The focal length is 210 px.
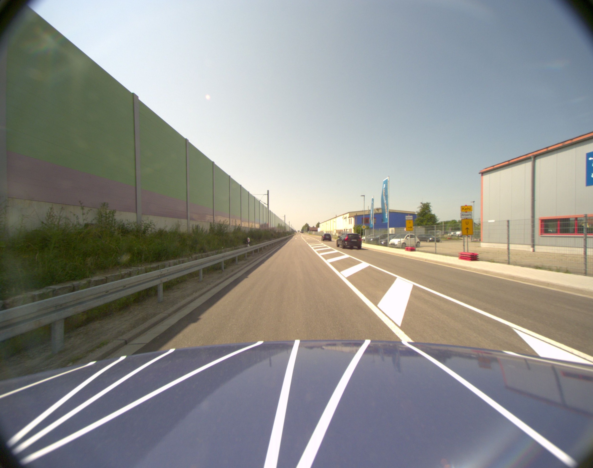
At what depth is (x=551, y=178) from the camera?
1475cm

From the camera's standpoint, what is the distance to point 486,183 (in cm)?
1989

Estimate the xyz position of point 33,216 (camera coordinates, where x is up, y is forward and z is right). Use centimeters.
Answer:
(47, 493, -627)

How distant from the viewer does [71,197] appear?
227 inches

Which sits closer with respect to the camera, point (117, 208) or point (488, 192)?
point (117, 208)

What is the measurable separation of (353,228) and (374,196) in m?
24.7

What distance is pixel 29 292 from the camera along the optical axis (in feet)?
12.5

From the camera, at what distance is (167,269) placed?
7.16 meters

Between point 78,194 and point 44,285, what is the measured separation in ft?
10.3

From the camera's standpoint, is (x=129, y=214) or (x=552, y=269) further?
(x=552, y=269)

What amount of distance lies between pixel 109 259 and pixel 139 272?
77 cm

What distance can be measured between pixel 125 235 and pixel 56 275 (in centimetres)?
335

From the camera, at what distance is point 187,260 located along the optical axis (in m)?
8.57

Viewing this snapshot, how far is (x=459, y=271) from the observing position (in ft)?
31.1

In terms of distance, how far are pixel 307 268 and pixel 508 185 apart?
2013cm

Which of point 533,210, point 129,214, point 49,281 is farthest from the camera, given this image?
point 533,210

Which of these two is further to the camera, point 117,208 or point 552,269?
point 552,269

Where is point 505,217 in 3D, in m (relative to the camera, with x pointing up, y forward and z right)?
(1.66, 18.04, 18.02)

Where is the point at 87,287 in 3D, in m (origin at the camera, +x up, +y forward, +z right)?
(-1.12, 4.57, -4.63)

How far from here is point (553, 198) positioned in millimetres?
14609

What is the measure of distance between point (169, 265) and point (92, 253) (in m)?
2.26

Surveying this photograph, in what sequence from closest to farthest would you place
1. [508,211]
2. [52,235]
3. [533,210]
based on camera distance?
[52,235], [533,210], [508,211]

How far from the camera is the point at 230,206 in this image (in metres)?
19.1
